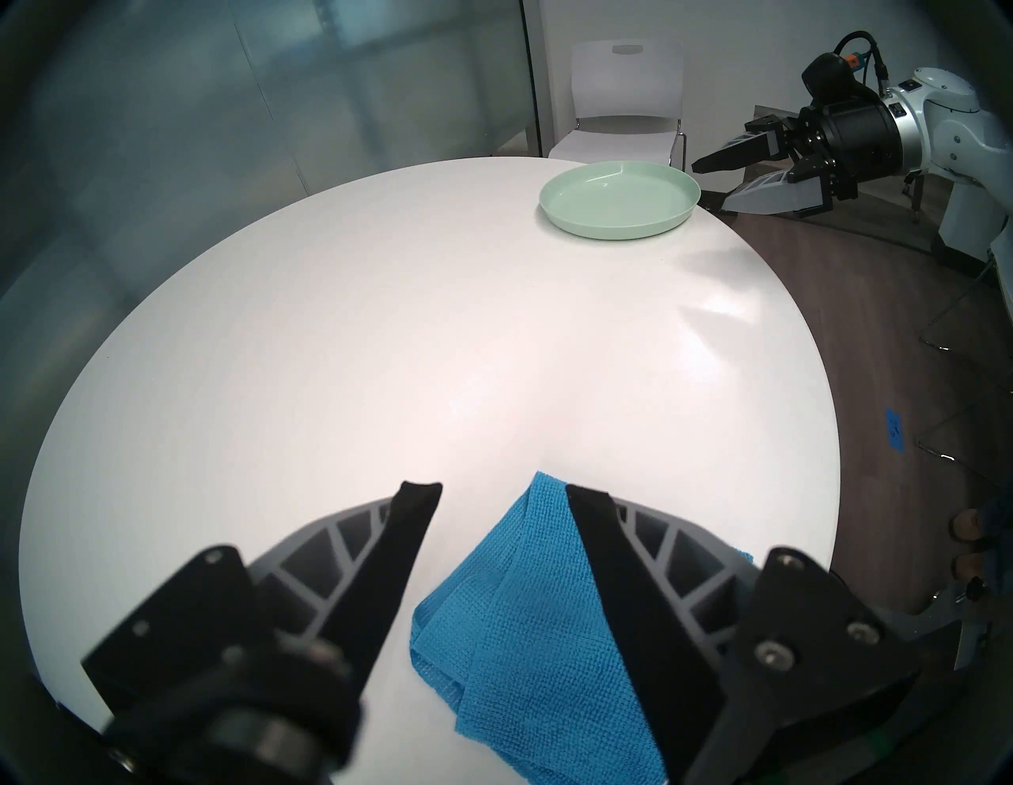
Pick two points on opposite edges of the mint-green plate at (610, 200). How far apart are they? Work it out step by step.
Actual size ≈ 18.2 cm
Opposite edges: (540, 203), (699, 196)
Apparent size = √((699 - 540)² + (203 - 196)²) = 159 px
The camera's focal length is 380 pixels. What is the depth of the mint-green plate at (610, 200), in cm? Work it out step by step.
Depth = focal length × actual size / apparent size = 380 × 18.2 / 159 = 43.5 cm
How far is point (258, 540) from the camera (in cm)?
23.8
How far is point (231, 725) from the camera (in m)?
0.037
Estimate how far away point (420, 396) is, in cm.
29.9
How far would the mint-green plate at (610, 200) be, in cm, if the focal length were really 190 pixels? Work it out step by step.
Depth = focal length × actual size / apparent size = 190 × 18.2 / 159 = 21.7 cm
